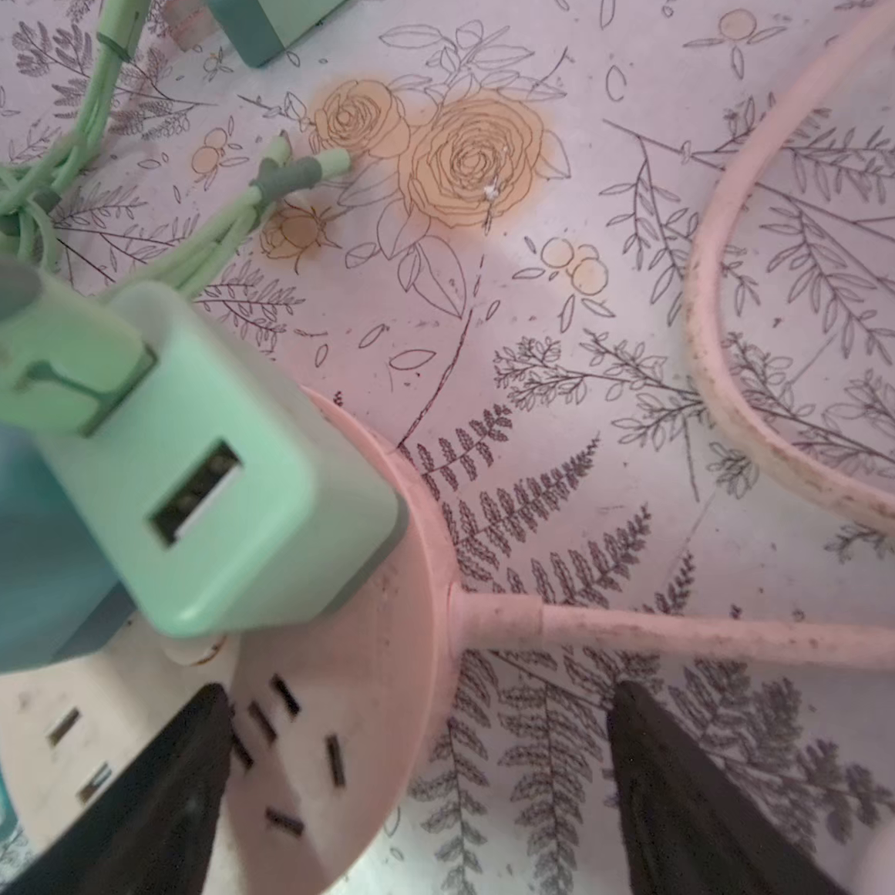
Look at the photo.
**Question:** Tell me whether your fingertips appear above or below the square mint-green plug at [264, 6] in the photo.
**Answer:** below

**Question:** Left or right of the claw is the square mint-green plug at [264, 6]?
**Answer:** left

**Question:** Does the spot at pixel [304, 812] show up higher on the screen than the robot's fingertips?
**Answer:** no

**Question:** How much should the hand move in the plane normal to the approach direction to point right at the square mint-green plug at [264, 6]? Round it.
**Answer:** left: 5 centimetres, then up: 12 centimetres

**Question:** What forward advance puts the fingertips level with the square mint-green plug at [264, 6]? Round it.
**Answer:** around 13 centimetres

